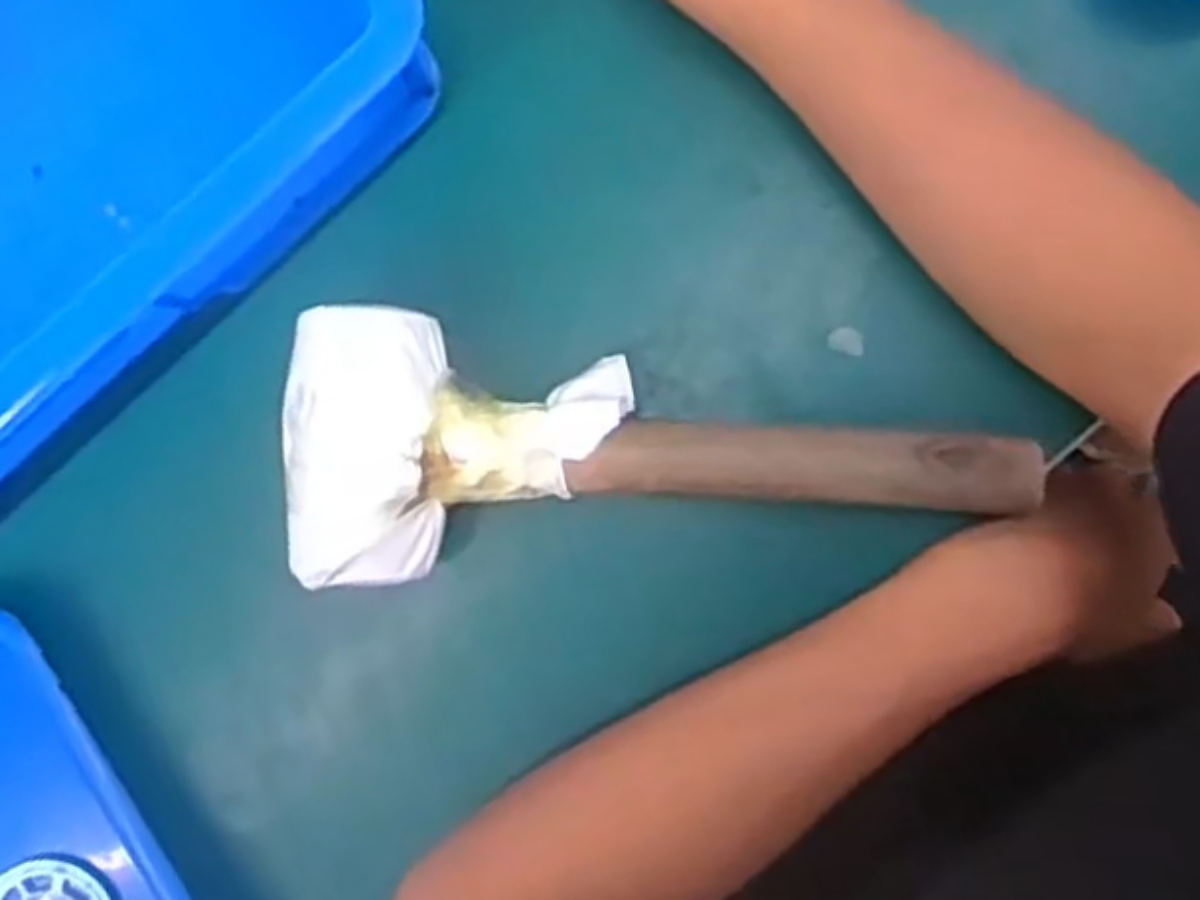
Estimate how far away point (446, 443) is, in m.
0.434
